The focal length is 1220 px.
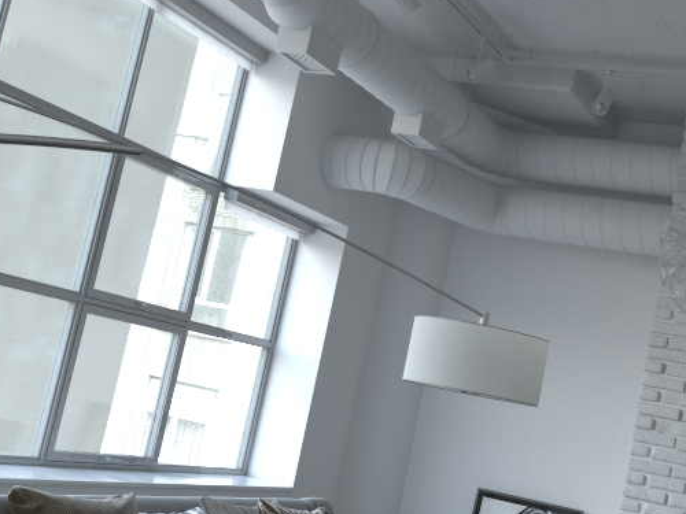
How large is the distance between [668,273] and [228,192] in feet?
9.82

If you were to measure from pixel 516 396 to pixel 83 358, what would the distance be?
859 inches

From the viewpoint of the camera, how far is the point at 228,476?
708 cm

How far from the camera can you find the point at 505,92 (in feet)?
23.3

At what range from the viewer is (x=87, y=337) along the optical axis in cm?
2419

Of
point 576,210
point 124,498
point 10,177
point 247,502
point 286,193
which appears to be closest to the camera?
point 124,498

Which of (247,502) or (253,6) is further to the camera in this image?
(253,6)

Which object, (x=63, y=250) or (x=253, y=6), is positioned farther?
(x=63, y=250)

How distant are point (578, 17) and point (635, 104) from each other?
1463mm

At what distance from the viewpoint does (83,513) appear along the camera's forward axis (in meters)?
3.94

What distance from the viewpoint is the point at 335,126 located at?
7064 mm

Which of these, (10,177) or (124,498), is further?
(10,177)

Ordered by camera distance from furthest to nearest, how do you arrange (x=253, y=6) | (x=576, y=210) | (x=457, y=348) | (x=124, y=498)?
(x=576, y=210)
(x=253, y=6)
(x=124, y=498)
(x=457, y=348)

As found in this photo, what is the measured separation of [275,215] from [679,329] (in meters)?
2.38

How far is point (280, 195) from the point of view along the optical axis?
6663 mm

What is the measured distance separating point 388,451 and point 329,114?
2.23 metres

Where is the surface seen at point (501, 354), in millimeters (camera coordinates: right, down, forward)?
(469, 288, 3585)

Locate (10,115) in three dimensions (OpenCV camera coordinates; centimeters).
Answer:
(-599, -257, 2254)

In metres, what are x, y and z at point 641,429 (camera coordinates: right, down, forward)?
(1.66, 0.96, 6.68)

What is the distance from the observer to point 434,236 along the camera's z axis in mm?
7917

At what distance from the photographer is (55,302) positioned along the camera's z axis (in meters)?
24.4

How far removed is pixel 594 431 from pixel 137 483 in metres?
2.93

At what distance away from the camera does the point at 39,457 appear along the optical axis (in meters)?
5.74
